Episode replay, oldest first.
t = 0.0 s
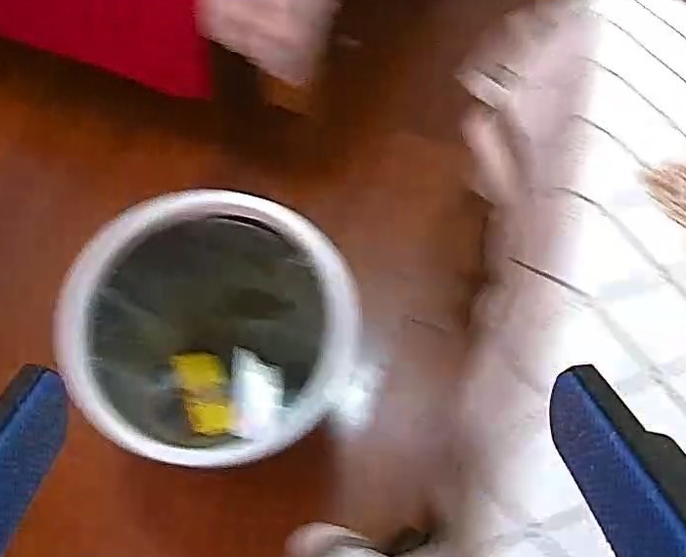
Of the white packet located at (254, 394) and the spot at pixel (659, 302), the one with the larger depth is the white packet located at (254, 394).
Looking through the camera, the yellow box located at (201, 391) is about 71 cm away.
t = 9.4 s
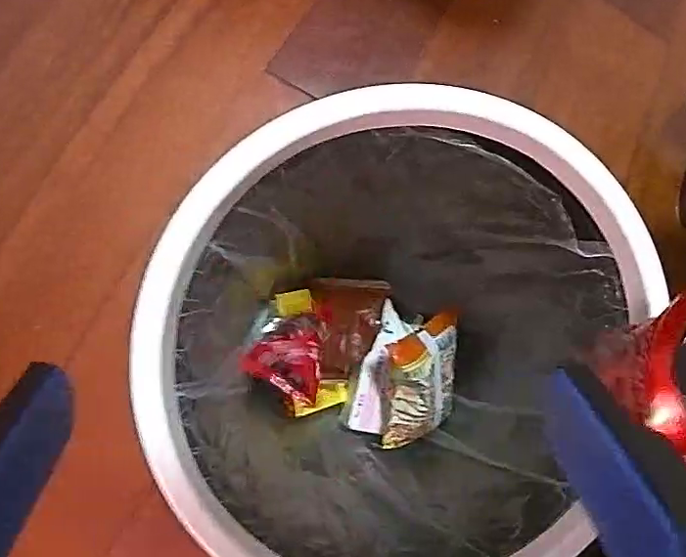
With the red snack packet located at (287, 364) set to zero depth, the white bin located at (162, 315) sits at -21 cm.
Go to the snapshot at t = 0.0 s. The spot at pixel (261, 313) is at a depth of 69 cm.
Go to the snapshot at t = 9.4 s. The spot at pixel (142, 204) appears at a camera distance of 53 cm.
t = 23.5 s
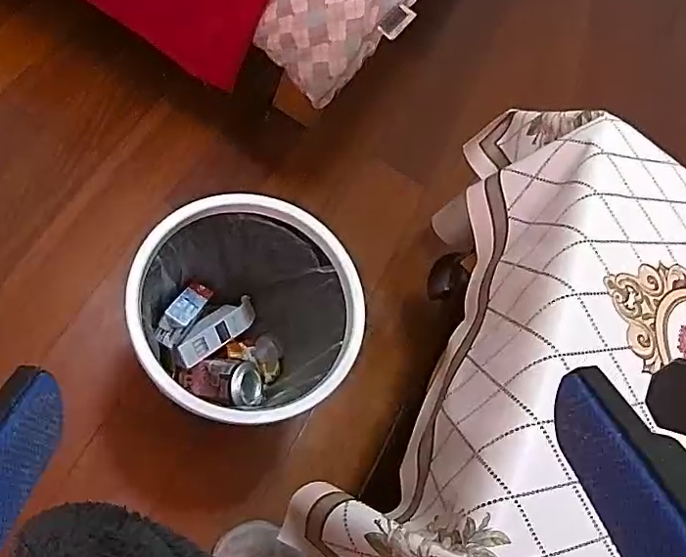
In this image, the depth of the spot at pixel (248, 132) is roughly 104 cm.
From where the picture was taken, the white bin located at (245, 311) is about 81 cm away.
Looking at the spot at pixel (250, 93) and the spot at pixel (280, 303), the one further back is the spot at pixel (250, 93).
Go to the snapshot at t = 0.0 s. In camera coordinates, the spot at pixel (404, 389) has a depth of 77 cm.
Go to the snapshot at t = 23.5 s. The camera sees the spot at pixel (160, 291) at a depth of 69 cm.
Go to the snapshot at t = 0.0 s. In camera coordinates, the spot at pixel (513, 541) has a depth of 28 cm.
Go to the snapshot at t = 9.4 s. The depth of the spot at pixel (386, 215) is 39 cm.
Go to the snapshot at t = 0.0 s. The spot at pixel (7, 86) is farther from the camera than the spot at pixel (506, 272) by 46 cm.
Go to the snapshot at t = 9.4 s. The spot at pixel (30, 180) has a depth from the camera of 52 cm.
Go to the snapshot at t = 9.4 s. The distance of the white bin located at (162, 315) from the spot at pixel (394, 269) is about 25 cm.
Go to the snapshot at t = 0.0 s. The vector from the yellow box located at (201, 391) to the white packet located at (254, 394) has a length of 7 cm.
